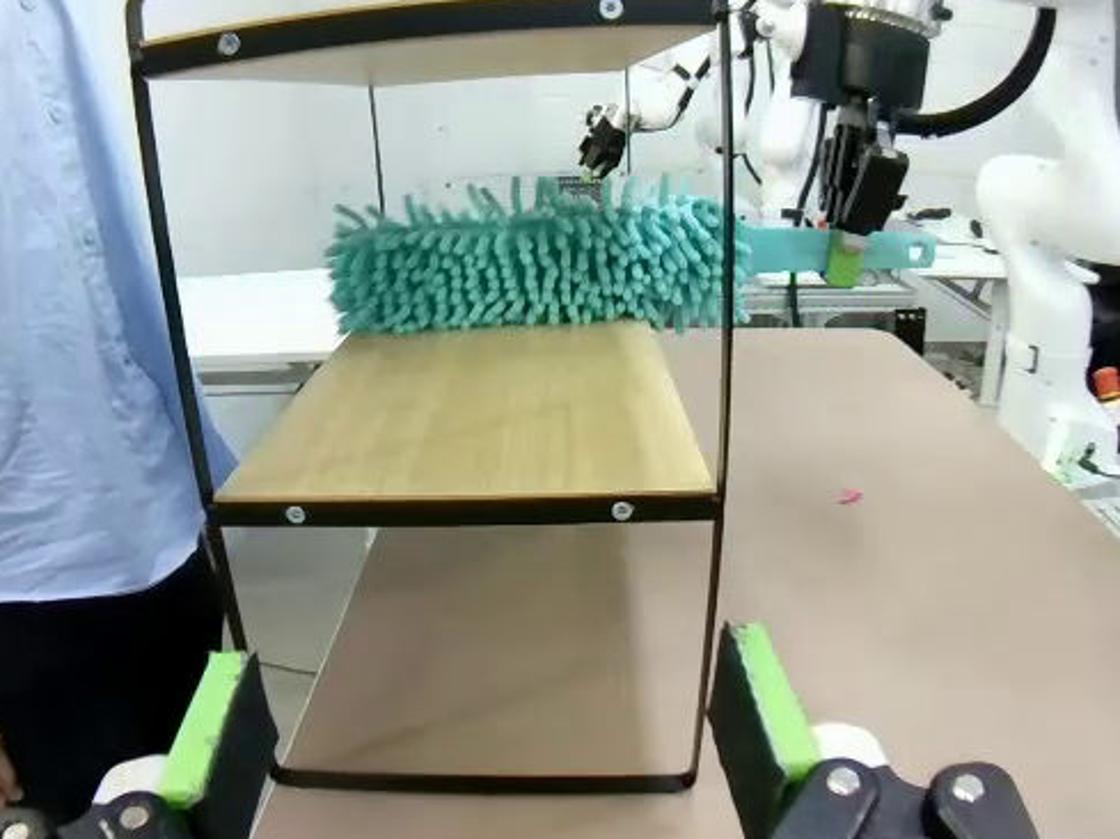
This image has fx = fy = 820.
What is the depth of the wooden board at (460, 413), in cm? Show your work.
Physical span ≈ 19.3 cm
Edges: (280, 418), (683, 408)
Apparent span = √((683 − 280)² + (418 − 408)²) = 403 px
Distance = focal length × physical span / apparent span = 820 × 19.3 / 403 = 39.3 cm
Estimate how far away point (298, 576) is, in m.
2.111
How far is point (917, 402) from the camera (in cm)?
76.9
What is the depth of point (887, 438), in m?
0.700
